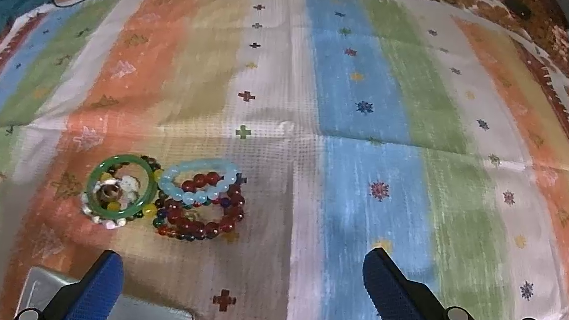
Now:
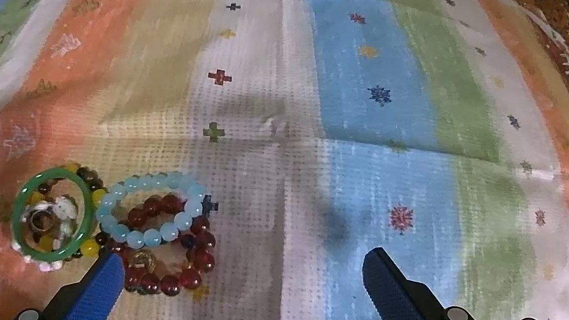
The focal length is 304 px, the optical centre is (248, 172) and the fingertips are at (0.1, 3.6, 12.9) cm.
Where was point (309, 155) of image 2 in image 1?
[310, 146]
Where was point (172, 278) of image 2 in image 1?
[214, 223]
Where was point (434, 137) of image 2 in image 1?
[407, 135]
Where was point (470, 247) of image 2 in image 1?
[439, 215]
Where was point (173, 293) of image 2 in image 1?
[213, 237]
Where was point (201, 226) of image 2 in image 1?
[234, 191]
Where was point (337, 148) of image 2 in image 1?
[329, 140]
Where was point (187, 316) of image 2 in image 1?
[222, 255]
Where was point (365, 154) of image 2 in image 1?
[350, 145]
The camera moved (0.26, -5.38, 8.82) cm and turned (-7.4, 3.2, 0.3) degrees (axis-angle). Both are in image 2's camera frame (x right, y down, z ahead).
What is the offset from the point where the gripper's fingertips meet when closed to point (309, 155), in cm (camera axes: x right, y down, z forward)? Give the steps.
In image 1: (310, 146)
Lens distortion: small
Corrected for the turn = (310, 146) rotated by (7.4, -3.2, -0.3) degrees = (293, 106)
Shift in y = 106 - 155 = -49 px
Pixels from centre = 106 - 172 = -66 px
Depth = (focal length * move down - pixels from centre * move ahead) / shift = (304 * (-5.38) - (-66) * 8.82) / (-49) = (-1635.52 - (-582.12)) / (-49) = -1053.4 / (-49) = 21.5 cm
Right of the camera = (x - centre x) * depth / focal length = (309 - 248) * 21.5 / 304 = 4.3 cm
Down from the camera = (y - centre y) * depth / focal length = (155 - 172) * 21.5 / 304 = -1.2 cm
From the fingertips = (right, down, depth) - fingertips = (4.3, -1.2, 21.5) - (0.1, 3.6, 12.9) = (4.2, -4.8, 8.6) cm
Between the fingers? no
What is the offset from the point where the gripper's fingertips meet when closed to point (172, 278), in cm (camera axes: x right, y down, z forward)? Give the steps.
In image 1: (214, 223)
Lens distortion: small
Corrected for the turn = (214, 223) rotated by (7.4, -3.2, -0.3) degrees = (197, 184)
Shift in y = 184 - 278 = -94 px
Pixels from centre = 184 - 172 = 12 px
Depth = (focal length * move down - pixels from centre * move ahead) / shift = (304 * (-5.38) - 12 * 8.82) / (-94) = (-1635.52 - 105.84) / (-94) = -1741.36 / (-94) = 18.5 cm
Right of the camera ≈ -5.0 cm
Down from the camera ≈ 7.0 cm
From the fingertips = (right, down, depth) - fingertips = (-5.0, 7.0, 18.5) - (0.1, 3.6, 12.9) = (-5.1, 3.4, 5.6) cm
Between the fingers? no
